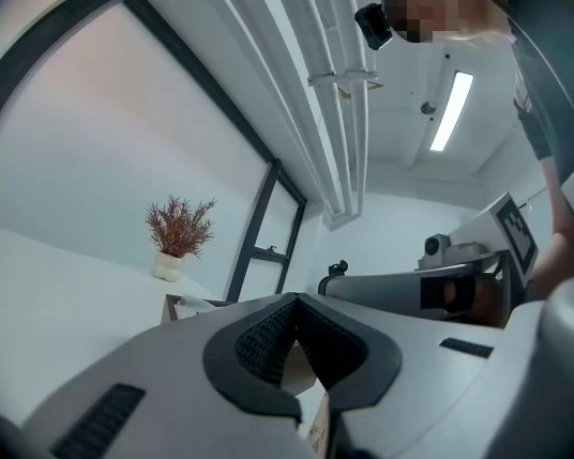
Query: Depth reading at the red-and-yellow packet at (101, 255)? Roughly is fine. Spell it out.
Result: Not found
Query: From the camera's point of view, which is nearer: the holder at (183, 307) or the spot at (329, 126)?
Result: The holder at (183, 307)
